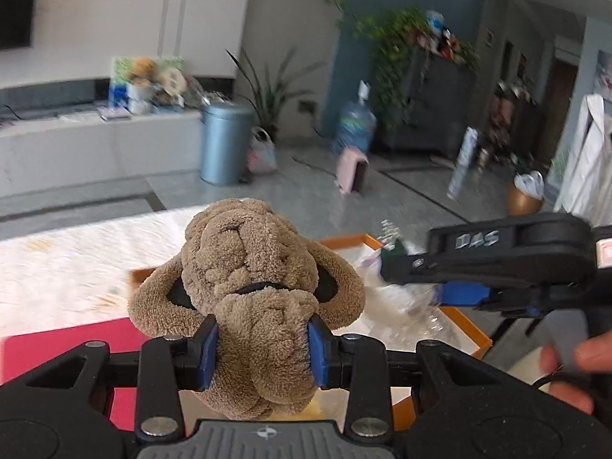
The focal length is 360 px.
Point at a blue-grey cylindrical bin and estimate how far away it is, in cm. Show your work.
Pixel: (224, 142)
Endpoints: (222, 186), (229, 101)
Size in the image = sqrt((229 - 222)^2 + (186 - 101)^2) = 85 px
Real size ≈ 42.5 cm
Depth = focal length * real size / size in the image = 360 * 42.5 / 85 = 180.0 cm
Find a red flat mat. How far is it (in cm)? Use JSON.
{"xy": [50, 343], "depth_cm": 21.2}
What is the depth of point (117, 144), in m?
1.583
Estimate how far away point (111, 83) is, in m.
1.609
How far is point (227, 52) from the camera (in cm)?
187.4
